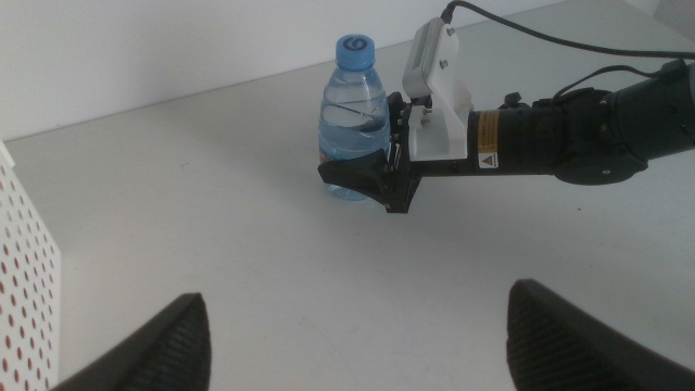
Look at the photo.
The real-world length of the bottle comes to approximately 10.2cm.
Measured across, the blue cap comes to 2.9cm.
To grasp the bottle, the gripper must open about 5.3cm.
